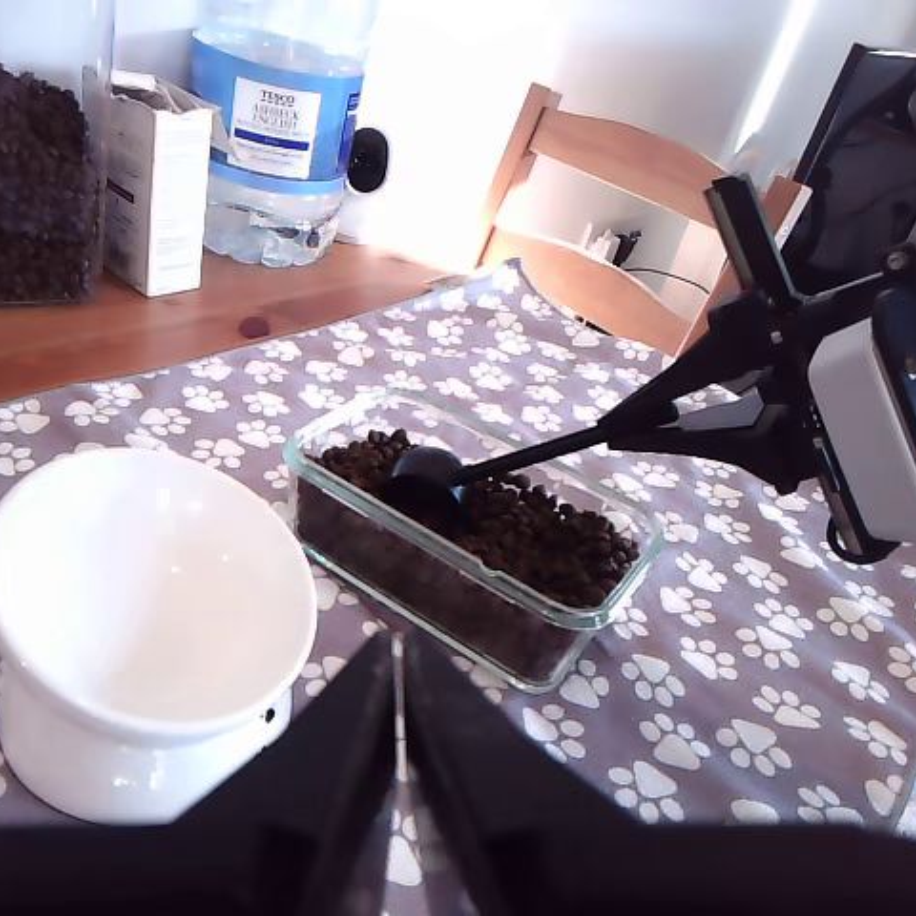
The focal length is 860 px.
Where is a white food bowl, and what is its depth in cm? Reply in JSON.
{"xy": [149, 596], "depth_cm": 36.3}
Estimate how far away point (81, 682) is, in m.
0.304
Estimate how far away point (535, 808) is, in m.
0.081
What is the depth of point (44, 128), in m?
0.607
